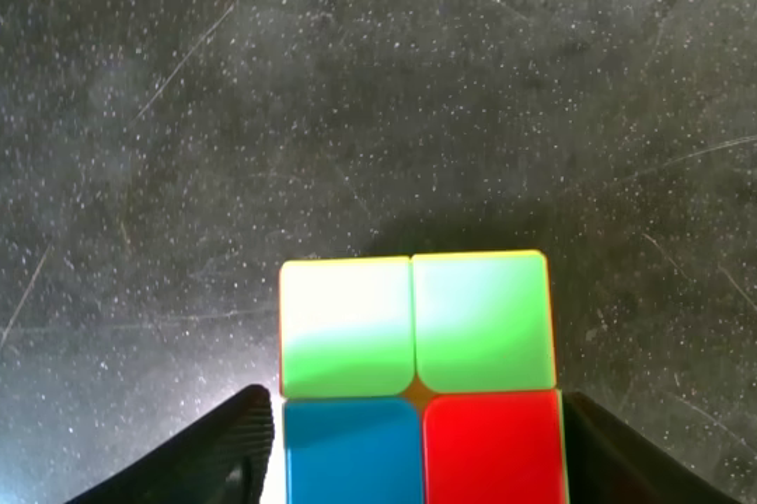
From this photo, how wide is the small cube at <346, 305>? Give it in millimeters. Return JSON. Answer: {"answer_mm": 24}
